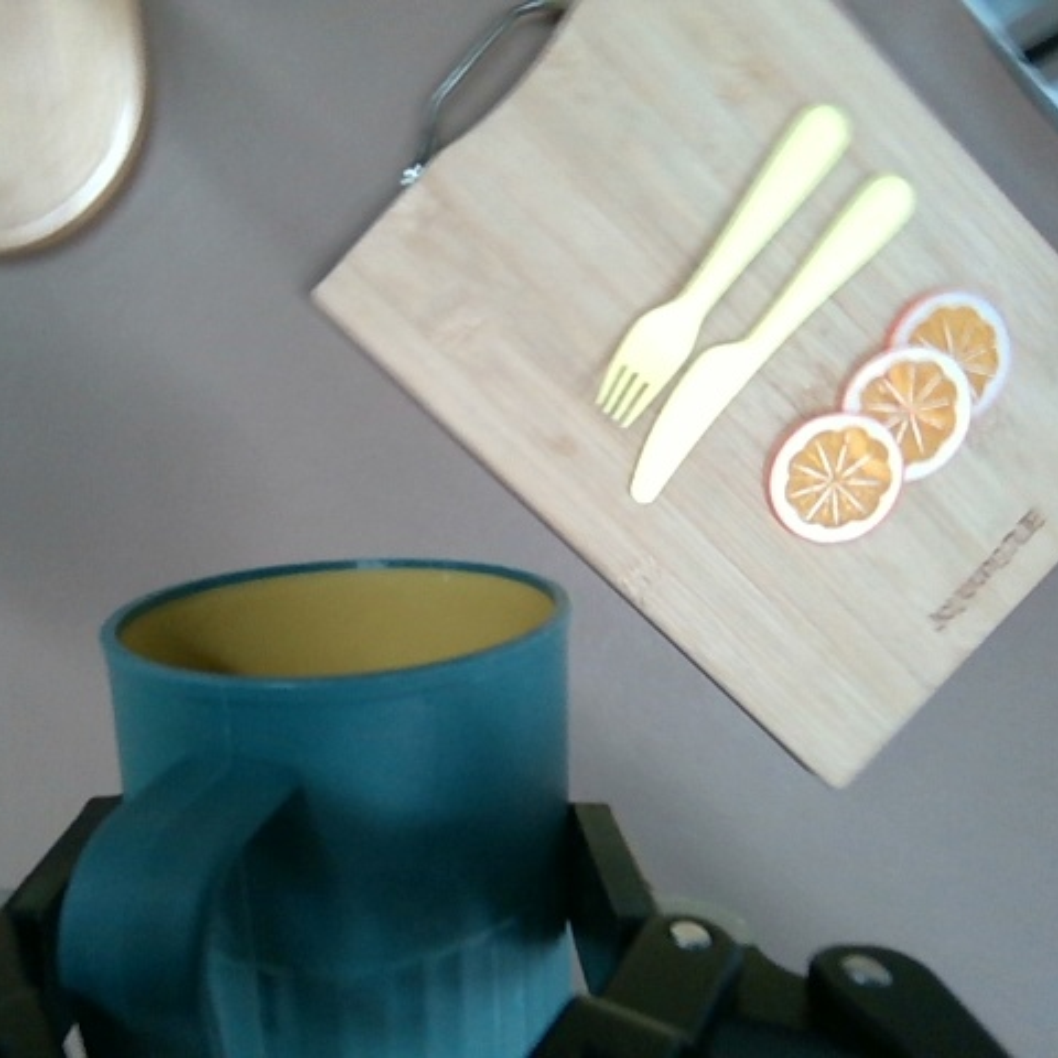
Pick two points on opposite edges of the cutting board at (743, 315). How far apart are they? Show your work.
Actual span ≈ 32.2 cm
Opposite edges: (509, 94), (1032, 587)
Span in the image = sqrt((1032 - 509)^2 + (587 - 94)^2) = 719 px
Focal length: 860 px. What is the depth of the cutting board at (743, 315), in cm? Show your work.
Distance from the camera = focal length * actual span / span in the image = 860 * 32.2 / 719 = 38.5 cm
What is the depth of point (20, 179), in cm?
34.2
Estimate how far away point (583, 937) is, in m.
0.137
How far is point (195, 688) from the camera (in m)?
0.113
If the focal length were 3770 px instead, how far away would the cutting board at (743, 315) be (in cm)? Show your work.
Distance from the camera = focal length * actual span / span in the image = 3770 * 32.2 / 719 = 168.8 cm
